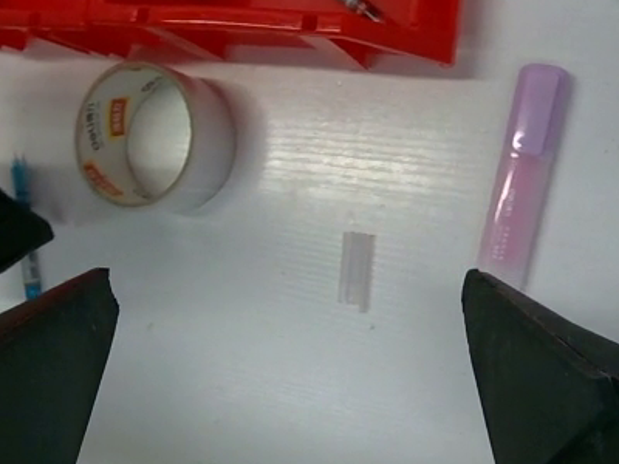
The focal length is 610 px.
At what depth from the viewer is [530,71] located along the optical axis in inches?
11.52

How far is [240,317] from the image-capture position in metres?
0.365

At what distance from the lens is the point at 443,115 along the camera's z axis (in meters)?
0.319

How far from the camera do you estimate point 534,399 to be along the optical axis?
0.338 ft

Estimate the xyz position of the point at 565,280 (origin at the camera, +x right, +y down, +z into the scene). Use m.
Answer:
(0.126, 0.024, 0.300)

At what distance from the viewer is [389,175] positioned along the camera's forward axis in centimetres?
33.0

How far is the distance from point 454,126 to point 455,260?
71mm

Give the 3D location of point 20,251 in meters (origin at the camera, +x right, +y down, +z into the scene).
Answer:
(-0.169, 0.011, 0.354)

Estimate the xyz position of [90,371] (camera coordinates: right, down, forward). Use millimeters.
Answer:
(-48, 31, 135)

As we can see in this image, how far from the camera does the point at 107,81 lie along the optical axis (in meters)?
0.348

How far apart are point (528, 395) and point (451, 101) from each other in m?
0.236

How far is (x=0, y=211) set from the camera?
0.342m

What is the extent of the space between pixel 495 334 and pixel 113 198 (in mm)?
272

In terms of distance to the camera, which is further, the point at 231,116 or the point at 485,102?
the point at 231,116

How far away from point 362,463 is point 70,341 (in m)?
0.253

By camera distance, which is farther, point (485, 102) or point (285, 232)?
point (285, 232)

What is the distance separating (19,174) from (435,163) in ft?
0.950

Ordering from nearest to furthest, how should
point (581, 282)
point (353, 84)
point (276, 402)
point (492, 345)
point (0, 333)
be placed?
point (0, 333) < point (492, 345) < point (581, 282) < point (353, 84) < point (276, 402)

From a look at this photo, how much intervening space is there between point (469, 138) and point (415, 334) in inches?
4.25

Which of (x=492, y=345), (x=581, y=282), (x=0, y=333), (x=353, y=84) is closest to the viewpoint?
(x=0, y=333)

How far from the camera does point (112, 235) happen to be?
1.304 feet

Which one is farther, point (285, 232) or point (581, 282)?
point (285, 232)

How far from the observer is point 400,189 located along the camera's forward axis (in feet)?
1.078
